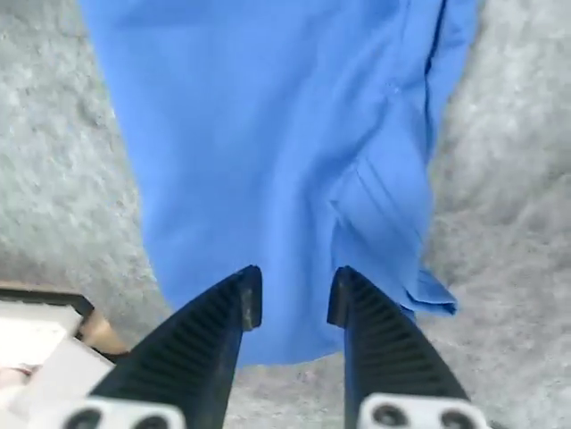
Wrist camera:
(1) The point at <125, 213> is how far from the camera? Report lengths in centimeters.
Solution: Approximately 20.9 cm
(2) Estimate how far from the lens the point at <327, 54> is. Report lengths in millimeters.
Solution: Approximately 166 mm
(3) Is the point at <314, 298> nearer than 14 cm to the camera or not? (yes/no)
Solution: No
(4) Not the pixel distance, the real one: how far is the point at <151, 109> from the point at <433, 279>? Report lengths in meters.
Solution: Approximately 0.162 m
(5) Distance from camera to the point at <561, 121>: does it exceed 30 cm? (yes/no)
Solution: No
